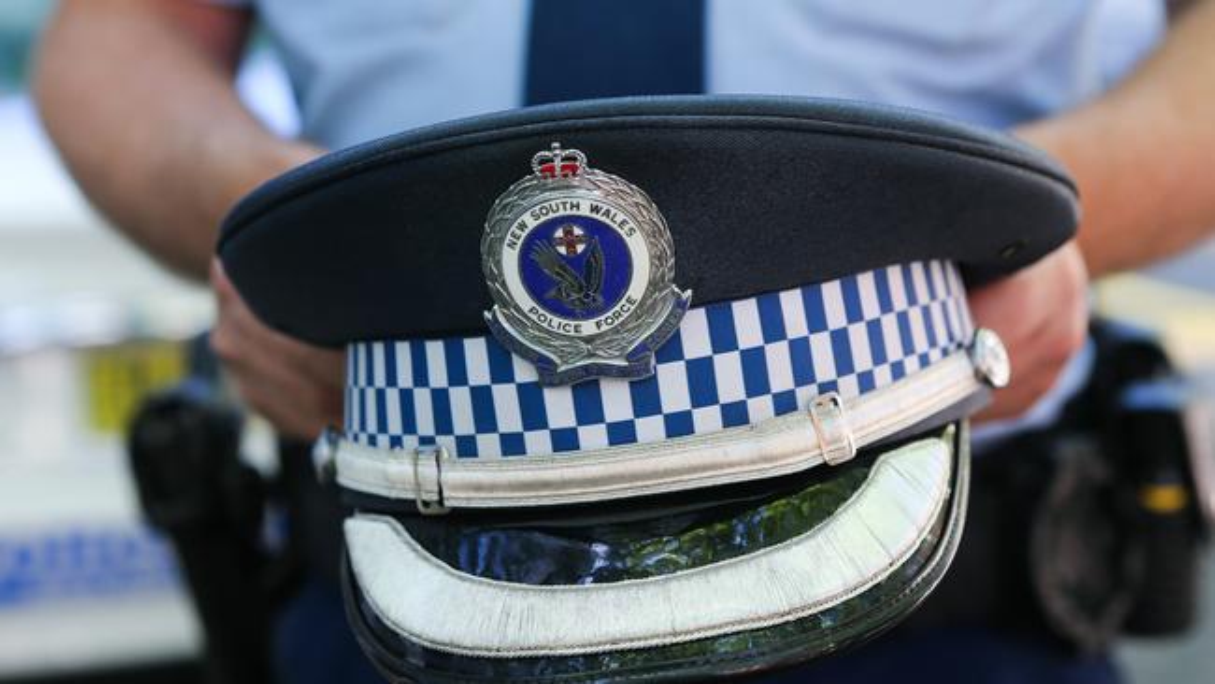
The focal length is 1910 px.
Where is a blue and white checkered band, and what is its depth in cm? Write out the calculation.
Location: (683, 385)
Endpoints: (346, 425), (969, 318)
Span in the image = √((969 - 346)² + (425 - 318)²) = 632 px
True span ≈ 17.7 cm
Depth = focal length · true span / span in the image = 1910 · 17.7 / 632 = 53.5 cm
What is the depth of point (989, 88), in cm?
66.2
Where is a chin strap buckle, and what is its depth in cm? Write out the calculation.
Location: (832, 428)
Endpoints: (821, 395), (842, 462)
Span in the image = √((842 - 821)² + (462 - 395)²) = 70 px
True span ≈ 1.9 cm
Depth = focal length · true span / span in the image = 1910 · 1.9 / 70 = 51.8 cm
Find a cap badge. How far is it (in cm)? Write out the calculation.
Location: (580, 271)
Endpoints: (537, 154), (617, 376)
Span in the image = √((617 - 537)² + (376 - 154)²) = 236 px
True span ≈ 6.4 cm
Depth = focal length · true span / span in the image = 1910 · 6.4 / 236 = 51.8 cm
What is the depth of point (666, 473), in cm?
52.2
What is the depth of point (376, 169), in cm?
52.7
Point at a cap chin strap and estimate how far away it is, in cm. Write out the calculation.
Location: (666, 458)
Endpoints: (346, 486), (986, 391)
Span in the image = √((986 - 346)² + (486 - 391)²) = 647 px
True span ≈ 17.8 cm
Depth = focal length · true span / span in the image = 1910 · 17.8 / 647 = 52.5 cm
